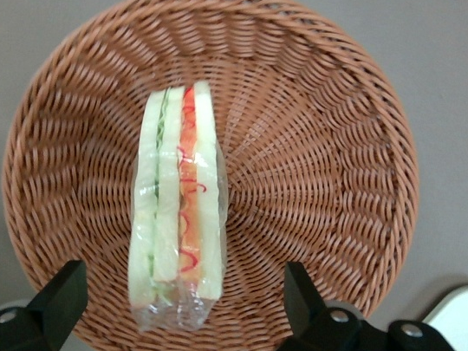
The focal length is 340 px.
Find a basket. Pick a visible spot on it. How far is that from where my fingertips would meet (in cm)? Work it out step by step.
Where the fingertips would meet: at (188, 267), depth ≈ 16.3 cm
Basket: at (315, 139), depth ≈ 26.8 cm
Forward = object depth - fingertip depth = 26.8 - 16.3 = 10.5 cm
Right of the fingertips ≈ 9.4 cm
Down from the fingertips ≈ -6.8 cm
Total distance = √(forward² + right² + down²) = √(10.5² + 9.4² + (-6.8)²) = 15.6 cm
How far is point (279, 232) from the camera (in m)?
0.28
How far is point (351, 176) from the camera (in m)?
0.26
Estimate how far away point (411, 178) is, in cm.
22.7
